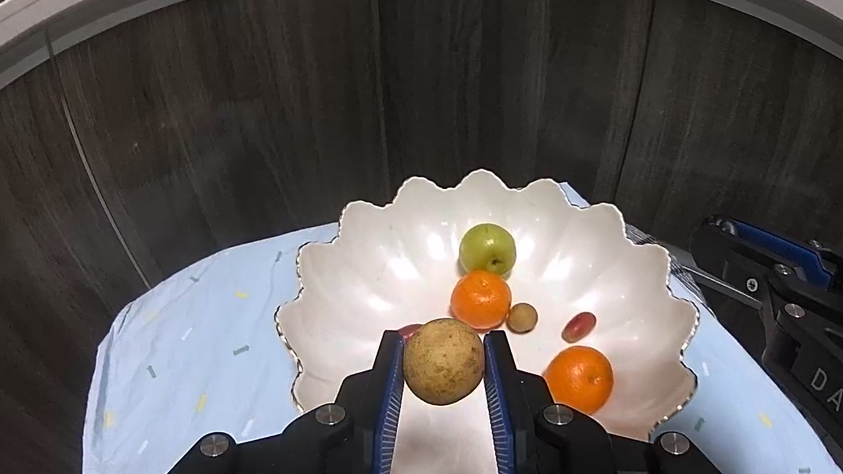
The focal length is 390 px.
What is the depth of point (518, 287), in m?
0.327
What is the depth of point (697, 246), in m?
0.134
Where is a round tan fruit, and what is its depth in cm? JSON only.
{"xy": [443, 361], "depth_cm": 10.6}
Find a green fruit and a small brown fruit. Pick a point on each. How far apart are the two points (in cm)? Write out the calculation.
Green fruit: at (487, 247), depth ≈ 30.8 cm
Small brown fruit: at (521, 318), depth ≈ 28.2 cm
Difference across the image ≈ 5.7 cm
Depth difference = 30.8 - 28.2 = 2.6 cm
Distance = √(difference across the image² + depth difference²) = √(5.7² + 2.6²) = 6.3 cm
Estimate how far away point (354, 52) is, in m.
0.505
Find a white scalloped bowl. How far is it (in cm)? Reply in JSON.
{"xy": [347, 282], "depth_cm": 29.7}
